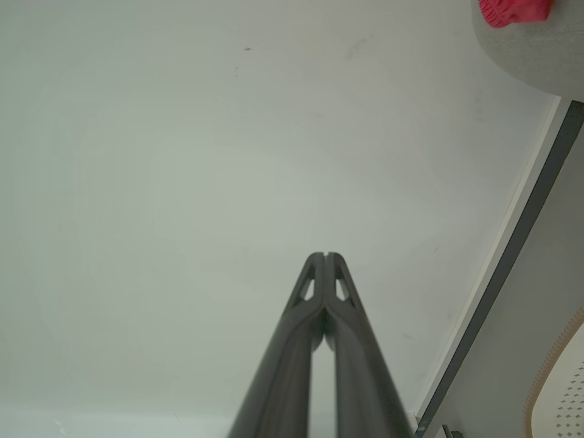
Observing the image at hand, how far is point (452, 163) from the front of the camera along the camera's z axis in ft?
1.714

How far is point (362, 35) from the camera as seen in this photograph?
45.7cm

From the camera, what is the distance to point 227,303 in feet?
2.305

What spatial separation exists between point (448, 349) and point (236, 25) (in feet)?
2.743

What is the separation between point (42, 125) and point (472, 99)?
72.6 cm

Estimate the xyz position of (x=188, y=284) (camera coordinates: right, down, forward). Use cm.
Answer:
(-22.9, 14.7, 68.6)

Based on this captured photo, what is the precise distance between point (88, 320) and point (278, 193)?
575 millimetres

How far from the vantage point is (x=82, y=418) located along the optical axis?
944 millimetres

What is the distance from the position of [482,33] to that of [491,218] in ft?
1.231

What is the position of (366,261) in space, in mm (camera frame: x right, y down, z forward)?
(160, 91, 624)

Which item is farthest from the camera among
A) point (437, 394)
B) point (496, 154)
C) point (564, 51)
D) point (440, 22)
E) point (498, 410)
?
point (437, 394)

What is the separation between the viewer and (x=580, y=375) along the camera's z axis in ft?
1.049

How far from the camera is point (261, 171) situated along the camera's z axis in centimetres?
56.1

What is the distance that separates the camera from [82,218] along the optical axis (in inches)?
24.78

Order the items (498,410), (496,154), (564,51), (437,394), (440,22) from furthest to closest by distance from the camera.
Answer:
(437,394) > (498,410) > (496,154) > (440,22) > (564,51)

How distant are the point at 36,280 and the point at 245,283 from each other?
1.517 ft

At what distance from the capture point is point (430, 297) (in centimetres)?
65.3

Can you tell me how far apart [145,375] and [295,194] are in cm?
68.2

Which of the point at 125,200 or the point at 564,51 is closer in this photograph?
the point at 564,51

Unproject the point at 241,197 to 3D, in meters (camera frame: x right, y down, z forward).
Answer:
(-0.095, -0.040, 0.587)

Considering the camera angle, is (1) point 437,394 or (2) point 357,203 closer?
(2) point 357,203

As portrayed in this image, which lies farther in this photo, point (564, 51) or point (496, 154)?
point (496, 154)

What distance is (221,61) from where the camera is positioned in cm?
49.2
